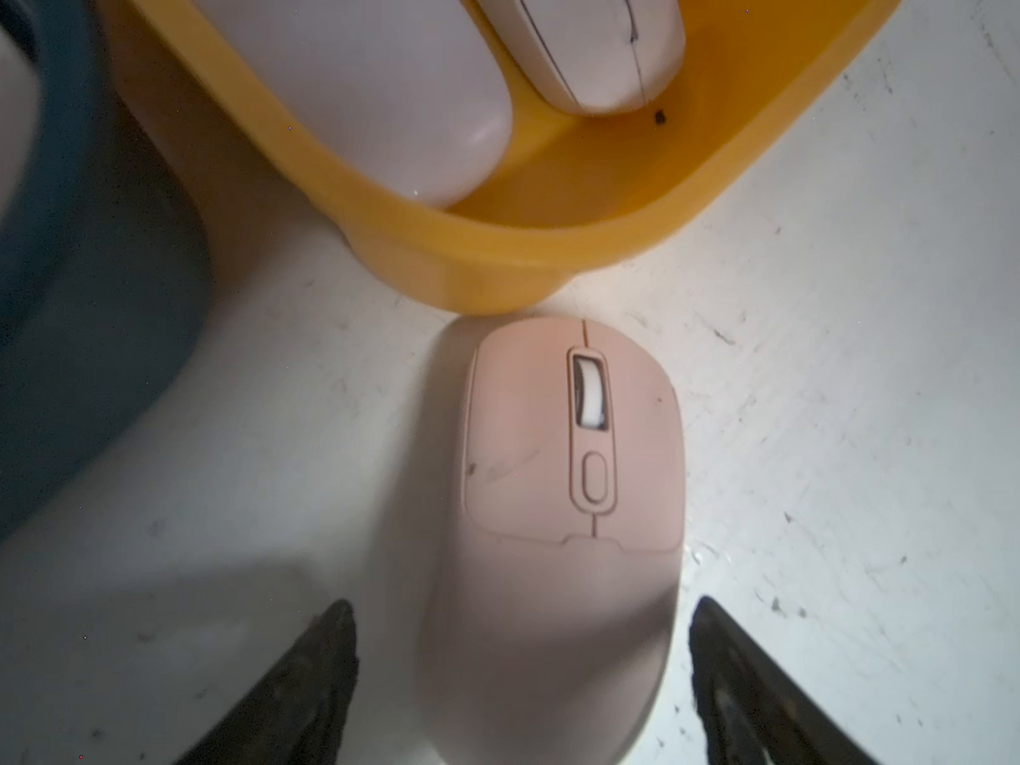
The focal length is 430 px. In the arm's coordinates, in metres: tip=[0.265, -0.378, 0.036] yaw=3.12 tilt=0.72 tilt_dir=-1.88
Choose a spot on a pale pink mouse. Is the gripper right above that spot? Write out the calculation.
Pale pink mouse: pixel (567, 504)
Spot straight below the gripper: (521, 617)
Gap right in the picture: about 0.008 m
Gap up in the picture: about 0.023 m
Picture right, in the arm's axes = (cos(yaw), sin(yaw)) = (cos(3.12), sin(3.12)) = (-1.000, 0.022)
Picture up, in the arm's axes = (-sin(yaw), cos(yaw)) = (-0.022, -1.000)
Move = gap right * picture right + gap up * picture up = 0.008 * (-1.000, 0.022) + 0.023 * (-0.022, -1.000) = (-0.009, -0.023) m
New position = tip + move = (0.265, -0.378) + (-0.009, -0.023) = (0.256, -0.401) m
Distance to move = sqrt((-0.009)^2 + (-0.023)^2) = 0.025 m
Lined up (within 0.02 m)? 0.025 >= 0.02, so no
